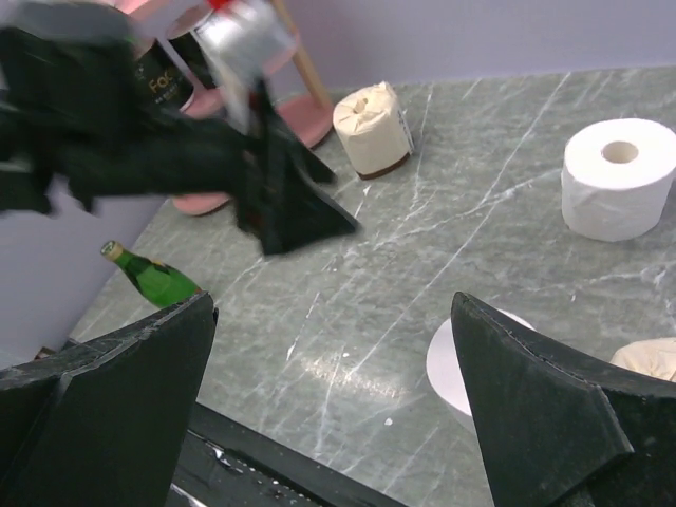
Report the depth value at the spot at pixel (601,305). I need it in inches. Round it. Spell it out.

Nineteen inches

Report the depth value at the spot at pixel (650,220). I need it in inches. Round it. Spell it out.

Nineteen inches

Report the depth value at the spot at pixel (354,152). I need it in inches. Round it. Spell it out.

Twenty-seven inches

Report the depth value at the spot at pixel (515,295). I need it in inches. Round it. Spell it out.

Twenty inches

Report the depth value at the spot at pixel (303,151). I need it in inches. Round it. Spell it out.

Fifteen inches

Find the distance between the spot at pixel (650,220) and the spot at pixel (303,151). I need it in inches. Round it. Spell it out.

Sixteen inches

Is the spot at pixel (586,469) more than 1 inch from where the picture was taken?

Yes

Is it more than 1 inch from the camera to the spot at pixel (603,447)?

Yes

